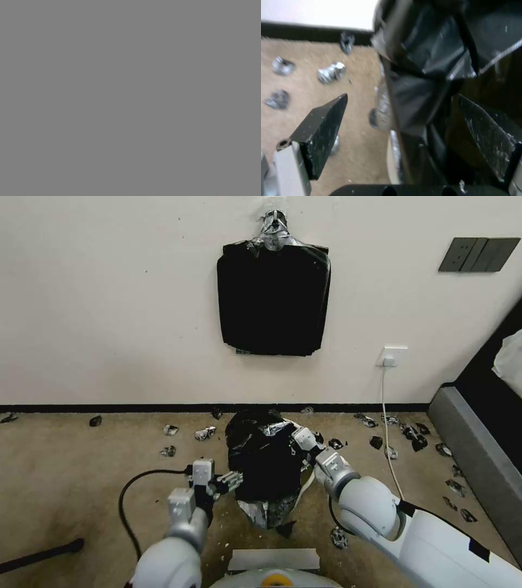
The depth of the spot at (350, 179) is 35.5 cm.
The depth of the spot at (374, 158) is 38.5 cm.
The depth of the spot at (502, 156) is 7.6 cm.
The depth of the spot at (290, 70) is 45.5 cm.
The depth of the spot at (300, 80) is 44.7 cm.
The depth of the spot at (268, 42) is 49.1 cm.
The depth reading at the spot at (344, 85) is 46.8 cm.
